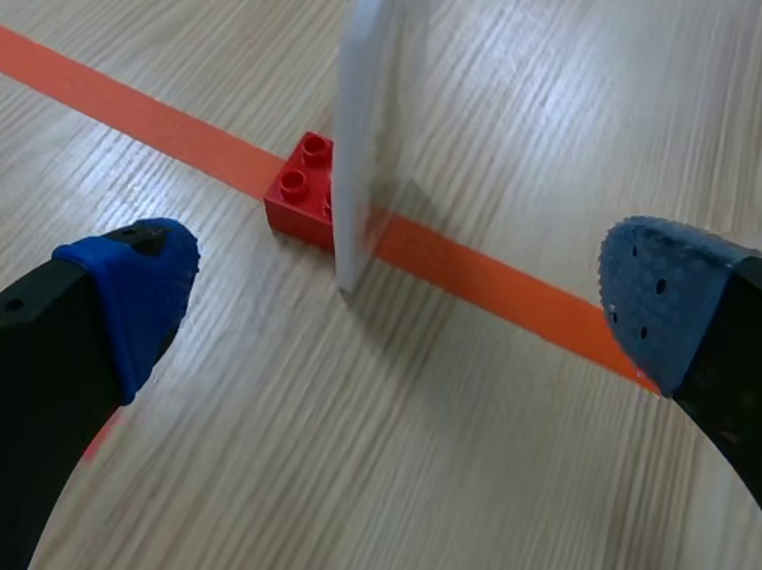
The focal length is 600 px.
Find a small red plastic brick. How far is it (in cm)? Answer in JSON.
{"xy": [298, 196], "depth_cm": 19.5}
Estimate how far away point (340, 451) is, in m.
0.176
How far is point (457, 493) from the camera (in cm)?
17.2
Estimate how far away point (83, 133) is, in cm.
22.7
